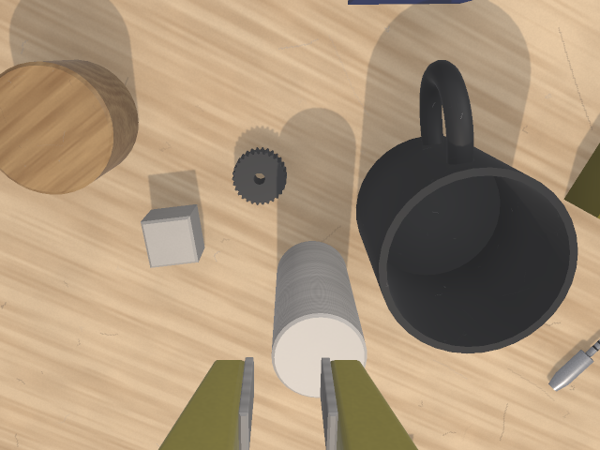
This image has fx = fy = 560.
Am I right that the cylinder at <313, 316> is closer to the camera than the cube at <172, 235>, or not? Yes or no? -> Yes.
Looking at this photo, what's the depth of the gear at <255, 184>? Answer in centimetres. No need to be exact. -> Around 26 cm.
Is the plug at <574, 367> nearer than 43 cm to the camera or not? Yes or no? -> Yes.
what depth is the spot at pixel <140, 303> at
Answer in centimetres. No need to be exact. -> Around 30 cm.
Compute the depth of the mug at <462, 233> in camera coordinates. Answer in centimetres. No need to be exact. -> Around 28 cm.
Quick one: depth of the spot at pixel <36, 132>? Answer in centimetres. No need to be exact. -> Around 23 cm.
